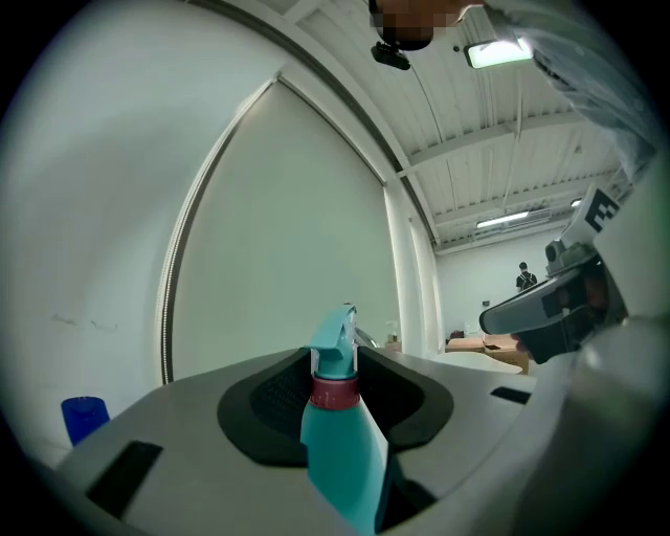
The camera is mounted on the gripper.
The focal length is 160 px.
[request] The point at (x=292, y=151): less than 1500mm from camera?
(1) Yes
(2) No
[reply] (1)
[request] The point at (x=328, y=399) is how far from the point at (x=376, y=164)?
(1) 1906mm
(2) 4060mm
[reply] (1)
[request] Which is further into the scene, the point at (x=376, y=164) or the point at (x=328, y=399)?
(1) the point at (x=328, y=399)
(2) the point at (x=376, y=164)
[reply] (2)
